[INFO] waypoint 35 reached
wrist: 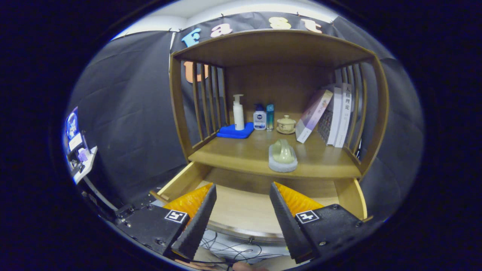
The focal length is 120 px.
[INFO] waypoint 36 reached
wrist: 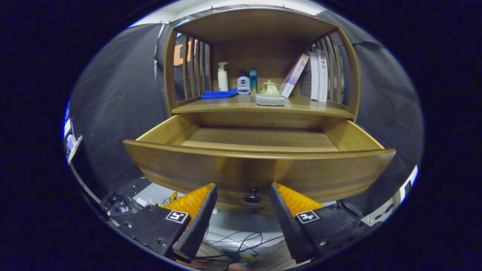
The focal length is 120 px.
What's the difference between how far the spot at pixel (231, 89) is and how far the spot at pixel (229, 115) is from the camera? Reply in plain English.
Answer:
Something like 12.3cm.
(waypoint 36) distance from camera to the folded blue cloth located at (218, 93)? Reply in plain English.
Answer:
It's about 46.9cm away.
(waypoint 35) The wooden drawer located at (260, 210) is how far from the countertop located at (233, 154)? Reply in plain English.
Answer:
Close to 21.1cm.
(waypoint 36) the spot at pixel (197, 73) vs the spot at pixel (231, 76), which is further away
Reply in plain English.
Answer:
The spot at pixel (231, 76) is farther.
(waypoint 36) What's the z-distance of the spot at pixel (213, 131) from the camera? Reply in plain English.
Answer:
It's roughly 42.8cm from the lens.
